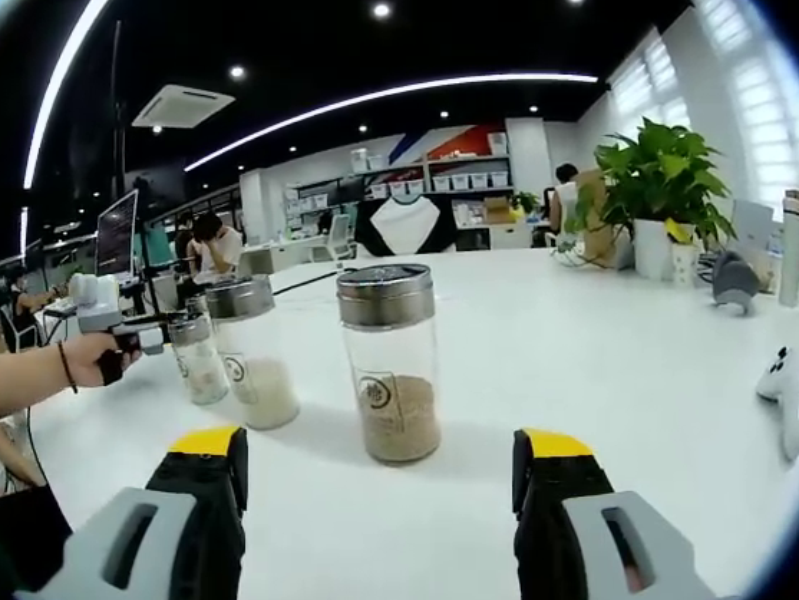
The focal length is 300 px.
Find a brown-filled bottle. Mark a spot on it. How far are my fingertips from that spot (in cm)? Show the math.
Where the fingertips would meet: pixel (404, 422), depth: about 12.8 cm
Brown-filled bottle: pixel (390, 362), depth: about 15.8 cm
Forward = object depth - fingertip depth = 15.8 - 12.8 = 3.0 cm
Right of the fingertips: about -0.5 cm
Down from the fingertips: about -2.1 cm
Distance = sqrt(forward^2 + right^2 + down^2) = sqrt(3.0^2 + (-0.5)^2 + (-2.1)^2) = 3.7 cm
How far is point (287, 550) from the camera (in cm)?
11.2
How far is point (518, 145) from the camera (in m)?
4.070
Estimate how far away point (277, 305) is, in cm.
65.4
